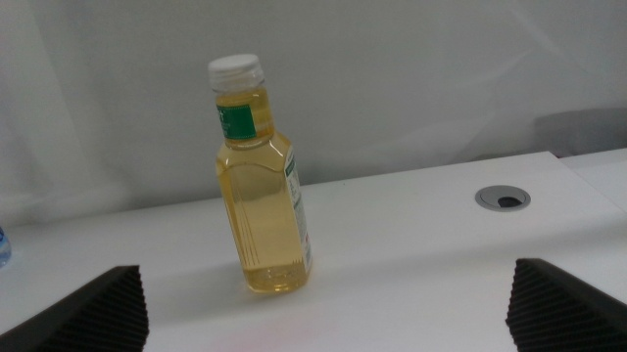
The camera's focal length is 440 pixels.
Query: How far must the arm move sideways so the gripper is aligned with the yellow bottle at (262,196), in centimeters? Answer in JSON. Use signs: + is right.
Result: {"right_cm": -4.6}
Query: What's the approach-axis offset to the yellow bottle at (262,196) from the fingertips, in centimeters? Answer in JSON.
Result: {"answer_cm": 21.6}
